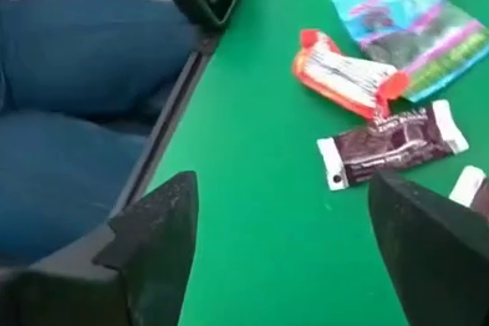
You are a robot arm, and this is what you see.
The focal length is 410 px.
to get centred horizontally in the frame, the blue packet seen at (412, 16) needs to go left.
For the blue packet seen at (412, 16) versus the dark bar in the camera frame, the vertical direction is up.
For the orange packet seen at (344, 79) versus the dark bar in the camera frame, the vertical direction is up.
